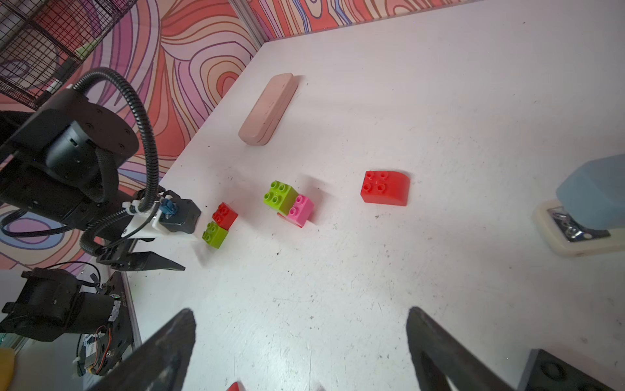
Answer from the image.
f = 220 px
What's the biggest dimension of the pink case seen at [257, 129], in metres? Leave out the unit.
0.170

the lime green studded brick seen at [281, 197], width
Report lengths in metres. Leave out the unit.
0.036

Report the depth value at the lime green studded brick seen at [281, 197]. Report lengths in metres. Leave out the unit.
0.268

